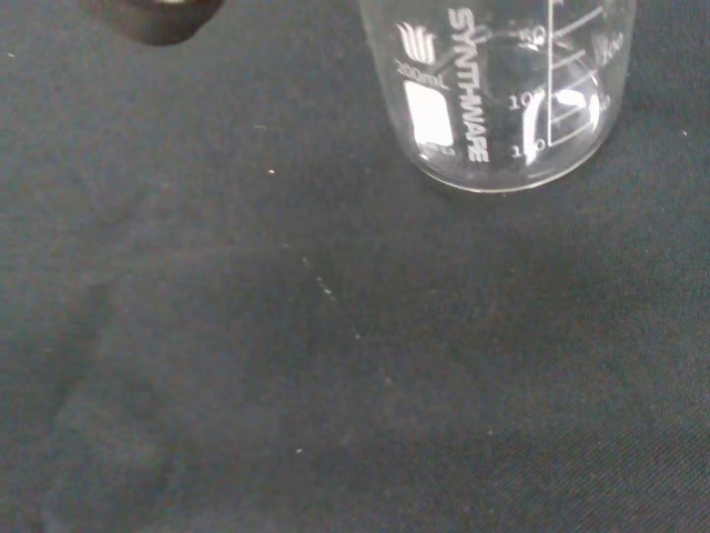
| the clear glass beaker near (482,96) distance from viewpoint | 0.152 m |
